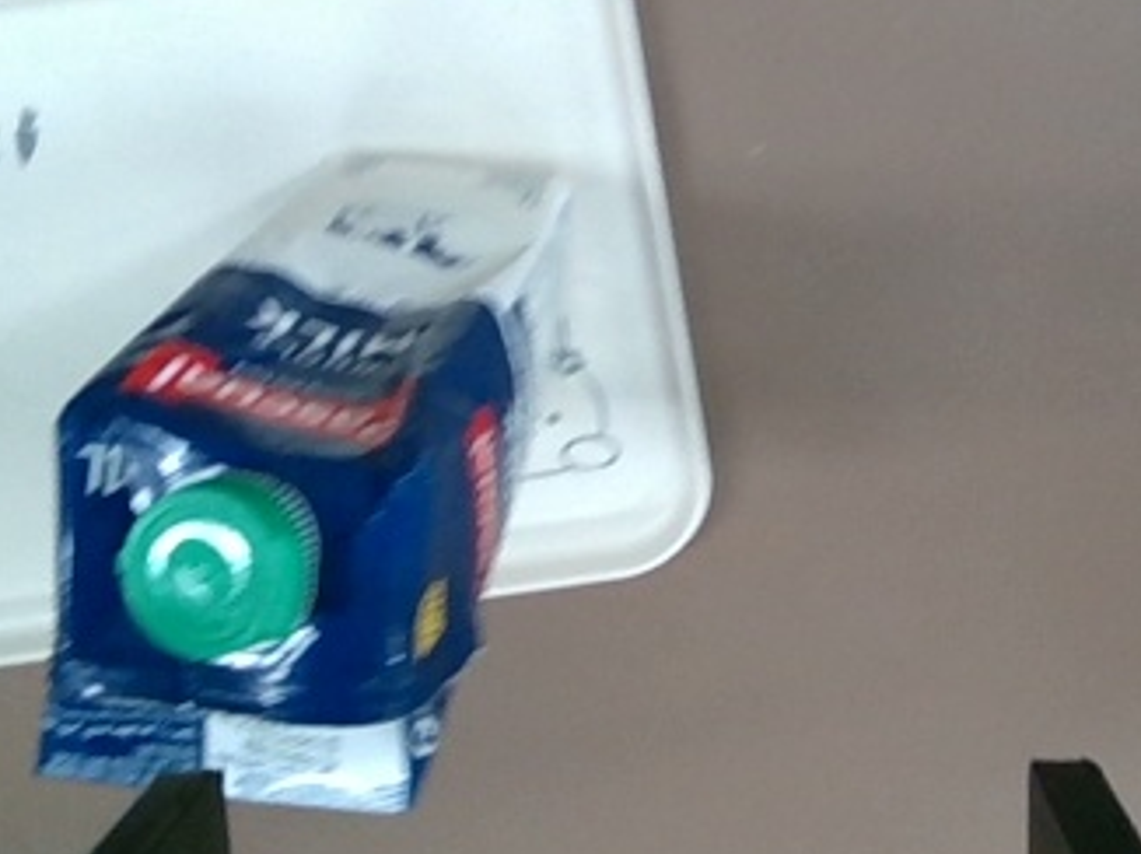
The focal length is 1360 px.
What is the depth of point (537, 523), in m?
0.46
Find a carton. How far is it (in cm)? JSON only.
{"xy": [274, 533], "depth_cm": 23.8}
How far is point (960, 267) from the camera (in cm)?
44.0
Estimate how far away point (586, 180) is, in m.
0.42
